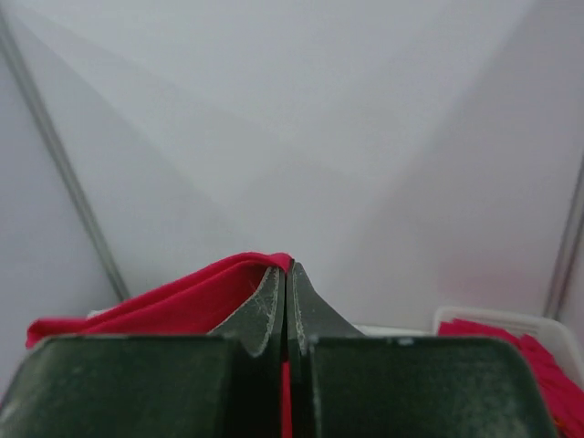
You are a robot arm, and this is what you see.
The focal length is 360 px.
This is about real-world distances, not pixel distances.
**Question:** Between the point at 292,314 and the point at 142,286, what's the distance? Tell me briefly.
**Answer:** It comes to 1.170 m.

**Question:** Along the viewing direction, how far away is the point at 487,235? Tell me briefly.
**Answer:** That's 0.755 m.

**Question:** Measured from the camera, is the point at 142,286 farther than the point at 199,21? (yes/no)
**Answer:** yes

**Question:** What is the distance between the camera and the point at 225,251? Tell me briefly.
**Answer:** That's 0.973 m.

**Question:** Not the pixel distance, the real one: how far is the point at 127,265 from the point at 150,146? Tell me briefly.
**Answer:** roughly 0.436 m

